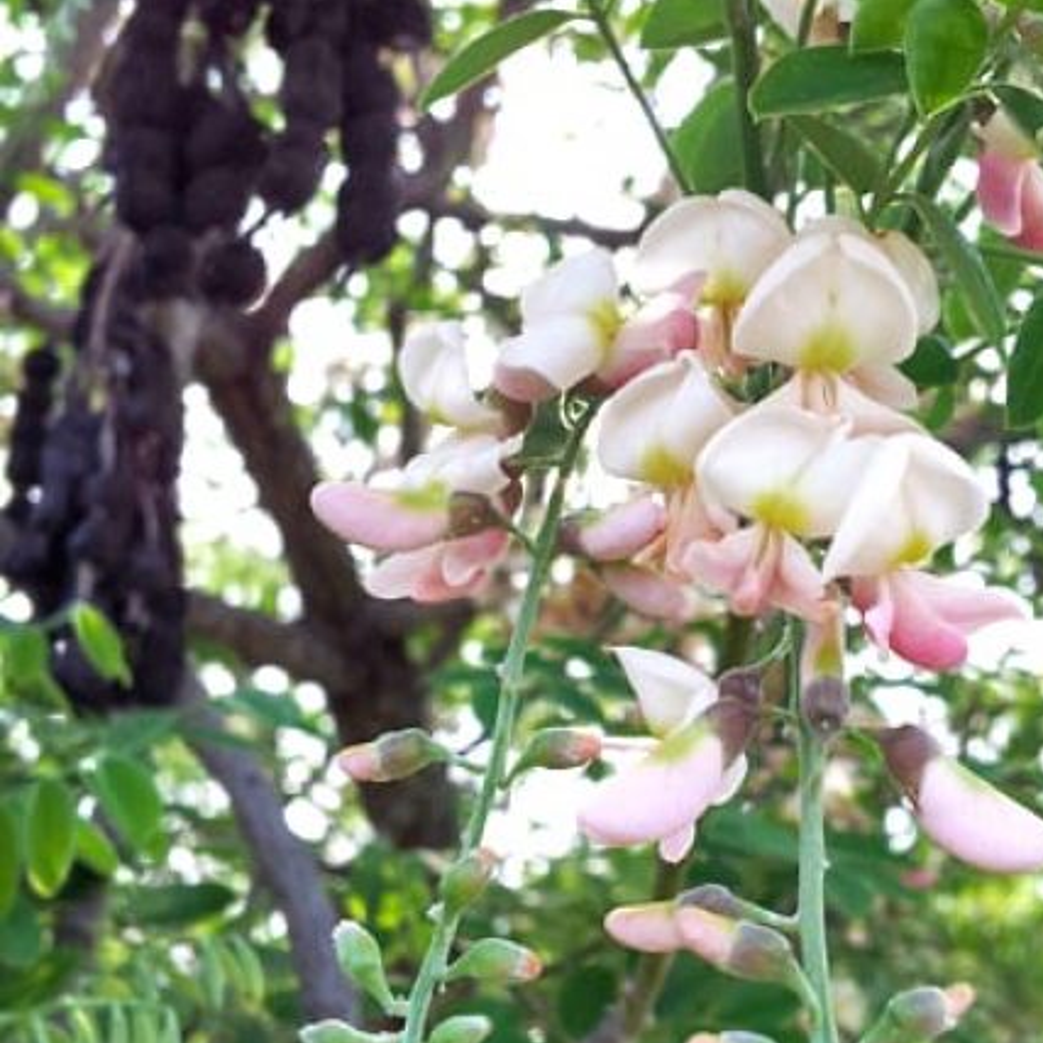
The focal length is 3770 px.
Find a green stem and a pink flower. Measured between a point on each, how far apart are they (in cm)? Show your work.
Green stem: at (472, 839), depth ≈ 35.2 cm
Pink flower: at (665, 763), depth ≈ 34.1 cm
Gap across the image ≈ 2.0 cm
Depth gap = 35.2 - 34.1 = 1.1 cm
Distance = √(gap across the image² + depth gap²) = √(2.0² + 1.1²) = 2.3 cm
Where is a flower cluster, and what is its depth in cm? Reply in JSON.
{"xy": [716, 484], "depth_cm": 34.6}
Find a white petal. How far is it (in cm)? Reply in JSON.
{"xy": [829, 306], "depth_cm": 36.3}
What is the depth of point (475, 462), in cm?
38.0
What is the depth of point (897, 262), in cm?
37.4
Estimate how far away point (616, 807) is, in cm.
33.8
